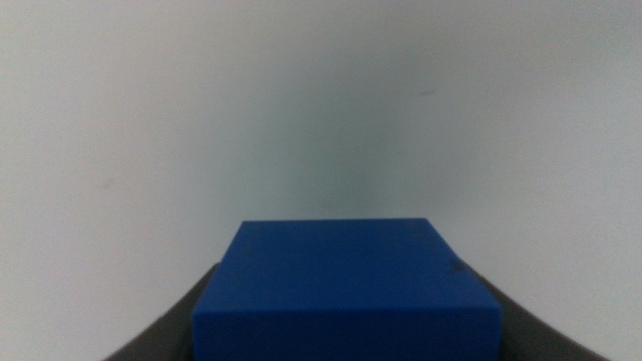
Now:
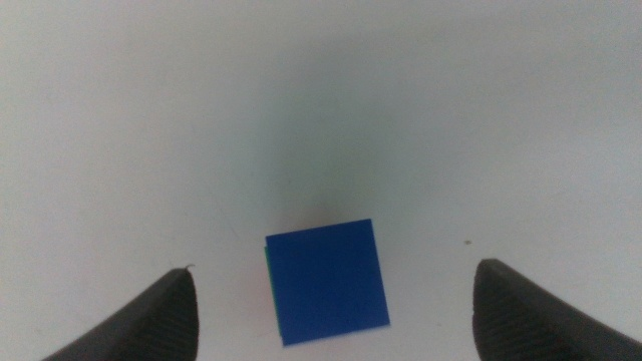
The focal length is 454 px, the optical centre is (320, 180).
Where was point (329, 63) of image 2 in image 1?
out of view
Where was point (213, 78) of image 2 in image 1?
out of view
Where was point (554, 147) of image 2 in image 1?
out of view
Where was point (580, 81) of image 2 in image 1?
out of view
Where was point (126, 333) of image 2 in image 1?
on the gripper
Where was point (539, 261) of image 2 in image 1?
out of view
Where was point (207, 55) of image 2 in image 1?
out of view
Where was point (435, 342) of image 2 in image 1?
out of view
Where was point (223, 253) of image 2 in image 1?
out of view
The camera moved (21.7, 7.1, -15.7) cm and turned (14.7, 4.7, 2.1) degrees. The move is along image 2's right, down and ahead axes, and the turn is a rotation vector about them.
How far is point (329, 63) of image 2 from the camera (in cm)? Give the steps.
Match in image 1: out of view, so can't triangulate
Estimated depth ~ 36.0 cm
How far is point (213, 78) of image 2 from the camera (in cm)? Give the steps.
Match in image 1: out of view, so can't triangulate
Estimated depth ~ 35.0 cm
